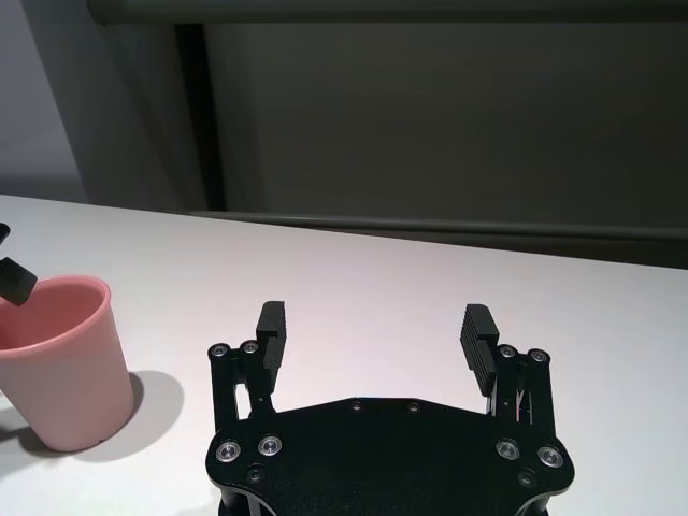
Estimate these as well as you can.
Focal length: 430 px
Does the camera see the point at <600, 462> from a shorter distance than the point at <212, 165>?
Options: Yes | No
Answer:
Yes
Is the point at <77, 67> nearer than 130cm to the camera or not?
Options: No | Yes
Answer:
Yes
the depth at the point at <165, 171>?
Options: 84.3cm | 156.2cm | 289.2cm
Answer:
84.3cm
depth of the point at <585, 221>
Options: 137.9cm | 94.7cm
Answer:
94.7cm
